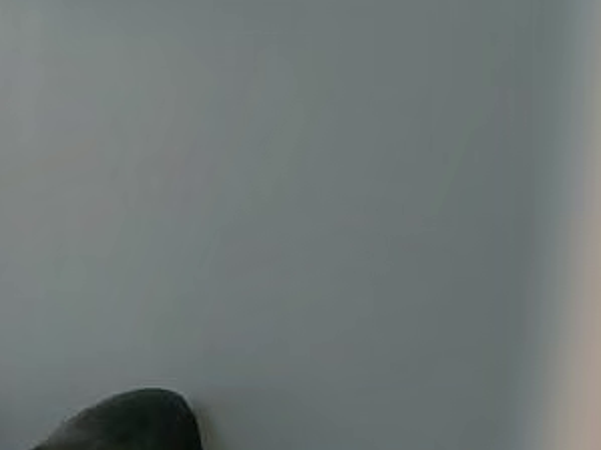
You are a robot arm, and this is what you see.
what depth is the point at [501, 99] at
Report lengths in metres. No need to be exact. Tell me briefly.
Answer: From the lens, the point at [501, 99] is about 0.06m away.
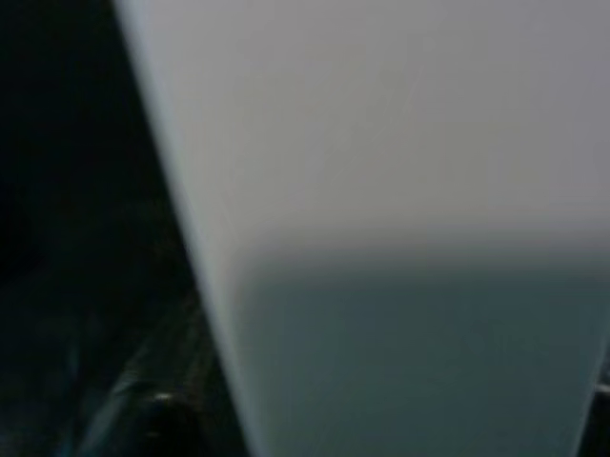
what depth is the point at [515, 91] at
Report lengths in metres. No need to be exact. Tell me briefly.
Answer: From the lens, the point at [515, 91] is about 0.06m away.
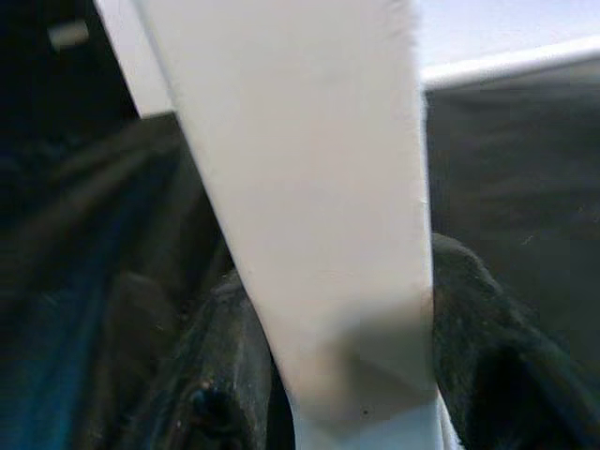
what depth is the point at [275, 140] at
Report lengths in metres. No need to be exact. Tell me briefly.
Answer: From the lens, the point at [275, 140] is about 0.06m away.
